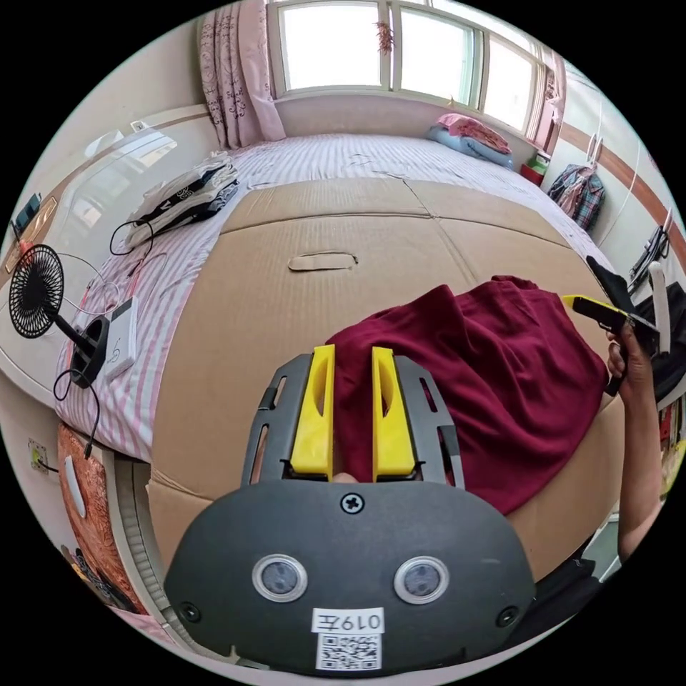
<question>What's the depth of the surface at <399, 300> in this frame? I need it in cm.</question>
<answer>Roughly 26.3cm</answer>
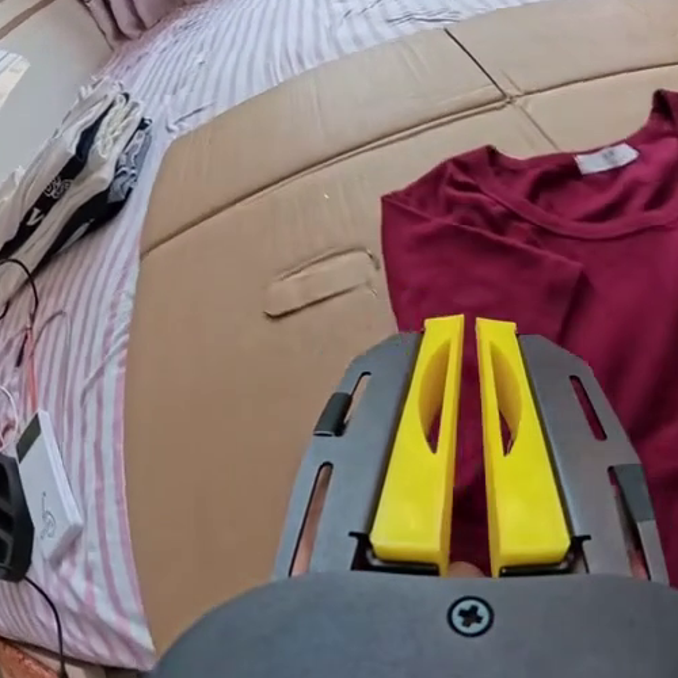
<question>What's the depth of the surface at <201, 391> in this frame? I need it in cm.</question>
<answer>Roughly 34.3cm</answer>
